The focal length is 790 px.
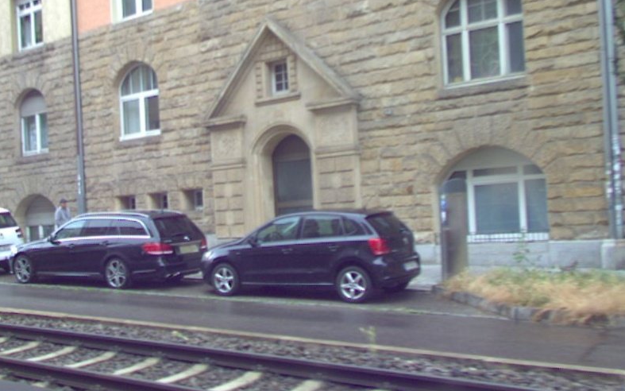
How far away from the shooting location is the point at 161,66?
2043 centimetres

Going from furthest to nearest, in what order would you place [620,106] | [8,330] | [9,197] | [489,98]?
1. [9,197]
2. [489,98]
3. [620,106]
4. [8,330]

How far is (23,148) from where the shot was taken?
78.7ft

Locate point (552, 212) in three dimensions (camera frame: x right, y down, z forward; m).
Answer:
(4.33, 0.32, 15.56)

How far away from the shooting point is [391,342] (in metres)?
7.79

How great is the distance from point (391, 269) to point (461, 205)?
2064mm

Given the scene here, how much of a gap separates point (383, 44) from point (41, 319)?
9.87 meters

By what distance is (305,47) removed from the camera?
1831 cm

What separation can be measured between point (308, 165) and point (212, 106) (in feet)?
8.92

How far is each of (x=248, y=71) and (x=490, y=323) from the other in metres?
9.92

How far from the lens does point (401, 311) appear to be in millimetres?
11534

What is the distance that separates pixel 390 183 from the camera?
17.3 metres

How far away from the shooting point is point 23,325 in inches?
377

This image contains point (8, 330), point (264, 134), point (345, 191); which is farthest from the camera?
point (264, 134)

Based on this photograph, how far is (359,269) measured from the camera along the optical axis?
12573 mm

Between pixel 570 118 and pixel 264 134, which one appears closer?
pixel 570 118

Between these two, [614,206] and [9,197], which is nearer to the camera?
[614,206]

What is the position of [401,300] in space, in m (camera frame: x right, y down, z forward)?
(1.35, 1.60, 12.73)

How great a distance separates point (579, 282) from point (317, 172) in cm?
753

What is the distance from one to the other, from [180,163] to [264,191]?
262 centimetres

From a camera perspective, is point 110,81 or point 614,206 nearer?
point 614,206

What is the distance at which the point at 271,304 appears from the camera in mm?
12585

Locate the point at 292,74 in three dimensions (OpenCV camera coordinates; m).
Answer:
(-0.50, -2.67, 18.31)
